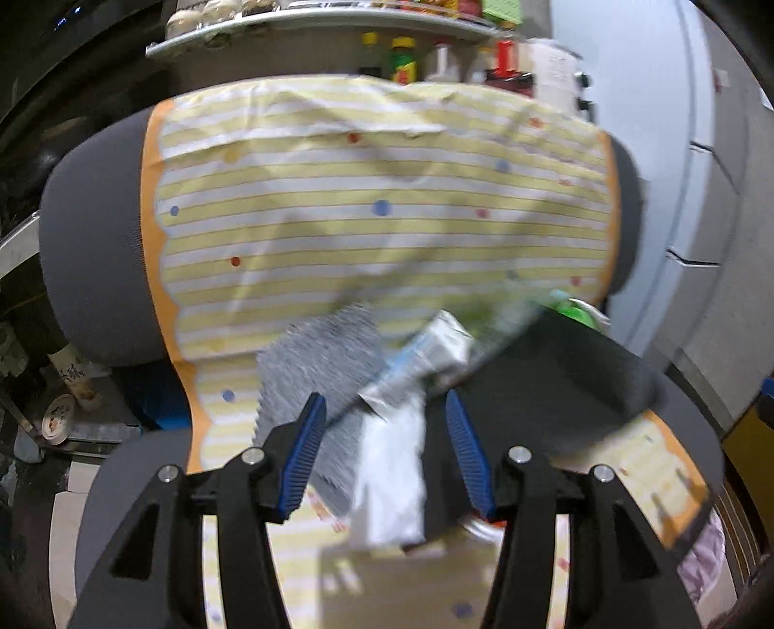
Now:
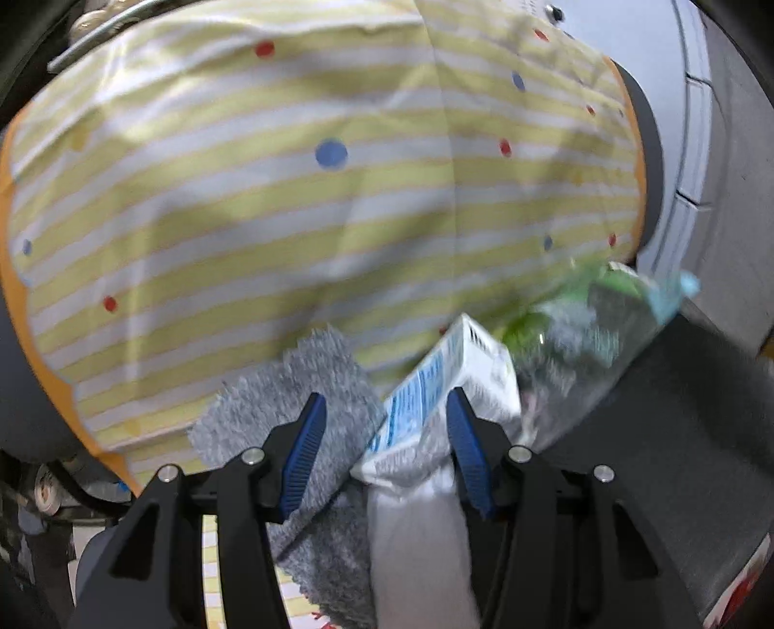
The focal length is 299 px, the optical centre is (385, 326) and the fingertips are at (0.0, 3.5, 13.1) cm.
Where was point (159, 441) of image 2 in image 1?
[233, 359]
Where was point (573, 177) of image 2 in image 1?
[539, 232]
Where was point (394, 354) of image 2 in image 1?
[399, 328]
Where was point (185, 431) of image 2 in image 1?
[256, 353]
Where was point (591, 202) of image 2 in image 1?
[555, 251]
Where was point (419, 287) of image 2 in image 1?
[419, 289]
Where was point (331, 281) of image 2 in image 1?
[370, 276]
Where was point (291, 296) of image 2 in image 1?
[347, 280]
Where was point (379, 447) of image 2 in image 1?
[380, 379]
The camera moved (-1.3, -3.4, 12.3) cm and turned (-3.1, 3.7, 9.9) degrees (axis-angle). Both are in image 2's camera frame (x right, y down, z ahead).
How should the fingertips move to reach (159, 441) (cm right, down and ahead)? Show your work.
Match in image 1: (233, 359)
Lens distortion: too large to triangulate
Depth by eye ≈ 15.5 cm
Right of the camera ≈ -16.1 cm
Down from the camera ≈ 8.2 cm
From the fingertips = (right, down, depth) - fingertips = (-16.1, 8.2, 15.5) - (0.0, 3.5, 13.1) = (-16.1, 4.7, 2.4) cm
Between the fingers? no
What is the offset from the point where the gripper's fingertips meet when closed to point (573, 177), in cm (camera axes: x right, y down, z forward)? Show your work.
Match in image 1: (539, 232)
Lens distortion: too large to triangulate
Depth by eye ≈ 17.4 cm
Right of the camera ≈ 14.4 cm
Down from the camera ≈ -11.4 cm
From the fingertips = (right, down, depth) - fingertips = (14.4, -11.4, 17.4) - (0.0, 3.5, 13.1) = (14.4, -14.9, 4.3) cm
Between the fingers? no
